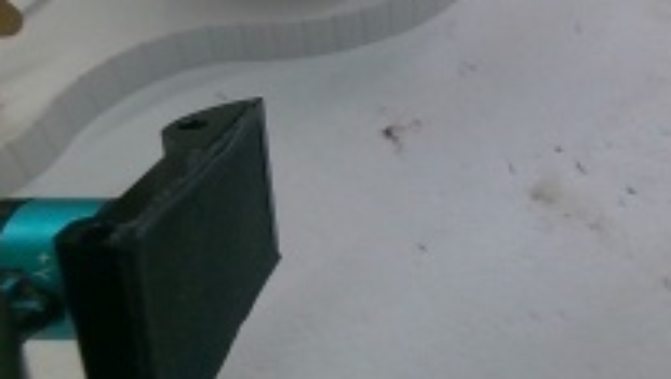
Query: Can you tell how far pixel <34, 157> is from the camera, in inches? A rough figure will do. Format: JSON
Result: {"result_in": 9}
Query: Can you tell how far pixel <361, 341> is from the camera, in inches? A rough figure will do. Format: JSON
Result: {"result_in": 7}
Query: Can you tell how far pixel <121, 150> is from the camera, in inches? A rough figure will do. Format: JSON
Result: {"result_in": 9}
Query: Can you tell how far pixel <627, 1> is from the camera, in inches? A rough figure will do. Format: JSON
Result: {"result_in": 10}
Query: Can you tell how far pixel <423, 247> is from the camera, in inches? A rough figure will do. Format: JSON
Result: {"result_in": 7}
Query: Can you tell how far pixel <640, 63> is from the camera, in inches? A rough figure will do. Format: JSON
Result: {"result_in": 9}
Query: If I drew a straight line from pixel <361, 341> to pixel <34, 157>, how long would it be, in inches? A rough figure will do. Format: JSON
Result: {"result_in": 4}
